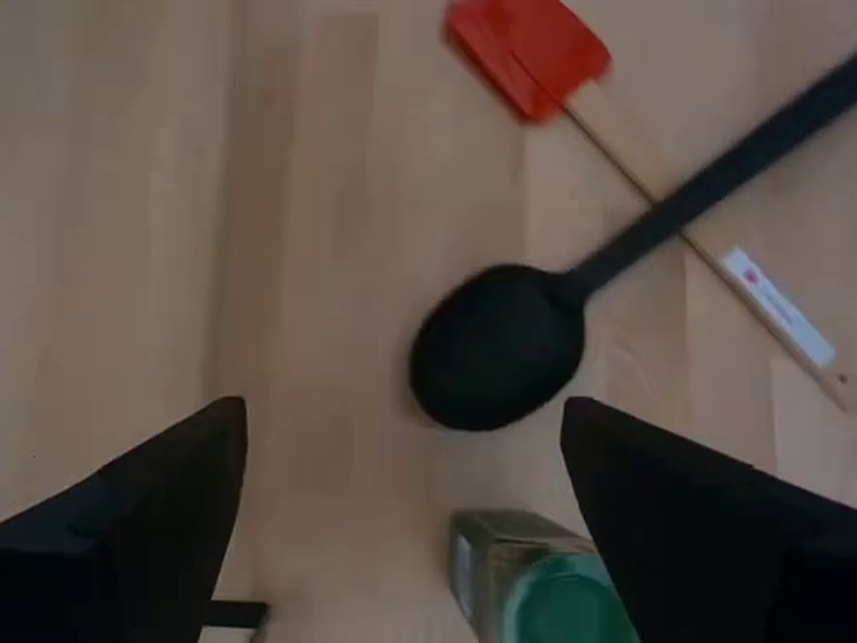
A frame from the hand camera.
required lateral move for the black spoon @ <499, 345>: right
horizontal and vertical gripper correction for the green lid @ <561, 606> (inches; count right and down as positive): [+2.1, +3.3]
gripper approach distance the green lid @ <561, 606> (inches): 1.6
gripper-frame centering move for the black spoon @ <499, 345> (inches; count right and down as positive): [+2.3, +1.8]
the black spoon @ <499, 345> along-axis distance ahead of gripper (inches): 6.2
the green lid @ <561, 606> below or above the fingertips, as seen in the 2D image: below
